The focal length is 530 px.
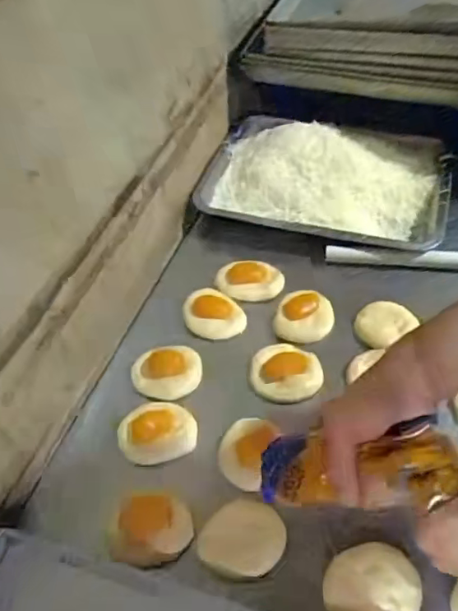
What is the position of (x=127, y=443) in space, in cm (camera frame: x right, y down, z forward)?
(-10.2, 14.0, 55.4)

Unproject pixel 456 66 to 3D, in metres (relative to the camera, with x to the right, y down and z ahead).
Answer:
(0.305, -0.321, 0.689)

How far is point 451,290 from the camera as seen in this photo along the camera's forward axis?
0.681 m

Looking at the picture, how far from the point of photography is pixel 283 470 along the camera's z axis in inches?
17.21

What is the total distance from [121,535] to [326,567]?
18.7cm

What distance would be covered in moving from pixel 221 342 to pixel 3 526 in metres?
0.290

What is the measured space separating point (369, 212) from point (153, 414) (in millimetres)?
401

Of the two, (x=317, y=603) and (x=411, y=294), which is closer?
(x=317, y=603)

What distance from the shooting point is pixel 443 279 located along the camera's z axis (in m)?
0.678

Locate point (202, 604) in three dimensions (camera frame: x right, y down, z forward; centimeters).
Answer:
(-2.2, 26.1, 48.3)

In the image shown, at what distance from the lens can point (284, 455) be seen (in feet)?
1.448

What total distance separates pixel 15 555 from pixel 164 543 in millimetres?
131

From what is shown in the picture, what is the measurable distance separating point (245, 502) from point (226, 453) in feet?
0.173

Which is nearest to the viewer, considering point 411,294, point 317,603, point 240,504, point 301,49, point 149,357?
point 317,603

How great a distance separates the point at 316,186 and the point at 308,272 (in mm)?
126

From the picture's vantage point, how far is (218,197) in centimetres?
78.6

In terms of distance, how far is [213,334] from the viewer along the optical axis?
0.652 meters

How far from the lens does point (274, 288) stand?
68.1 centimetres

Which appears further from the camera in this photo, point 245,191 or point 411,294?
point 245,191

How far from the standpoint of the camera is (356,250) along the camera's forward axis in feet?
2.266

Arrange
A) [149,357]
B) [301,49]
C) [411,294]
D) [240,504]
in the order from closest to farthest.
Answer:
[240,504] < [149,357] < [411,294] < [301,49]

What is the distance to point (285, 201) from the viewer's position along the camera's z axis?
2.435ft

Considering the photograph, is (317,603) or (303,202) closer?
(317,603)
